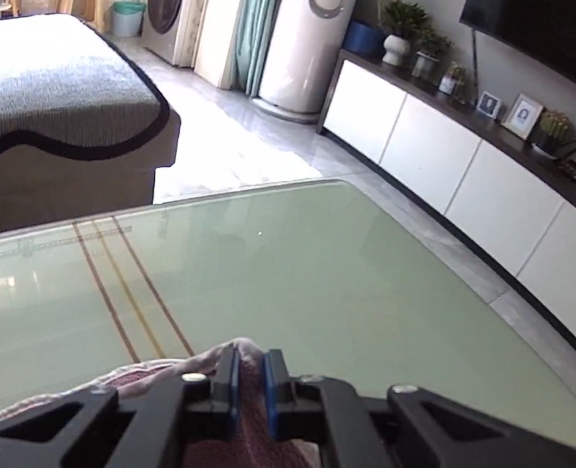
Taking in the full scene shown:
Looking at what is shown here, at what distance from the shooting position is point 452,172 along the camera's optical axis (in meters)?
1.466

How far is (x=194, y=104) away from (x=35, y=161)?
53.84 inches

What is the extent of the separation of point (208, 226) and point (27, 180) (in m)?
0.425

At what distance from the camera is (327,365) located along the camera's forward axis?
0.306 m

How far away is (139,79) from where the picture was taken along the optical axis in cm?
79.9

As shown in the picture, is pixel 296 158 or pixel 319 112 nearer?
pixel 296 158

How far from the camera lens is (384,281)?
0.409 m

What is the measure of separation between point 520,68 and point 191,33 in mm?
1713

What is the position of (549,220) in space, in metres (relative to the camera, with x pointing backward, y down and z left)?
(-1.194, -0.057, -0.844)

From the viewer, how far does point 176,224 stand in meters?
0.386

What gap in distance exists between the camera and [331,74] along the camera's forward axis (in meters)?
2.010

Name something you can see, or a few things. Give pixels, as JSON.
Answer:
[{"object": "towel", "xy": [248, 444]}]

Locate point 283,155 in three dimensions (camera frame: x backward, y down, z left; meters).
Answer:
(-1.704, -0.316, 0.017)

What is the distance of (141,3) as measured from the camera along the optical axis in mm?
2551

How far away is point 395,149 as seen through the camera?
165.1 centimetres

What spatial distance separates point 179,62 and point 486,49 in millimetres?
1649

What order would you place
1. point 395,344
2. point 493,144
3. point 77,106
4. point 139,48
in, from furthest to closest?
point 139,48 → point 493,144 → point 77,106 → point 395,344

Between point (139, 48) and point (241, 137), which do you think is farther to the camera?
point (139, 48)
